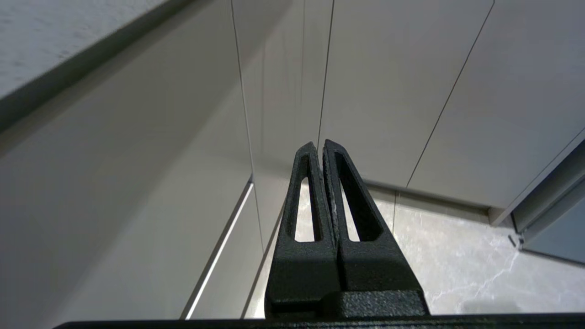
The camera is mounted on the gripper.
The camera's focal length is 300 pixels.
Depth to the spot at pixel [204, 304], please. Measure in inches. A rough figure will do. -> ~18 in
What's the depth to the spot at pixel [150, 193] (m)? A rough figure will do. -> ~0.27 m
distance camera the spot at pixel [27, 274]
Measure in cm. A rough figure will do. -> ~17 cm
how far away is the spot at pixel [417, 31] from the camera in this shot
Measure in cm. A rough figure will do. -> ~65 cm
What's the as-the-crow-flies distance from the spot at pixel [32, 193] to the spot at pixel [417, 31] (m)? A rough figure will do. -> ~0.72 m
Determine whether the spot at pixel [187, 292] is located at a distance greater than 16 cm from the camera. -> yes
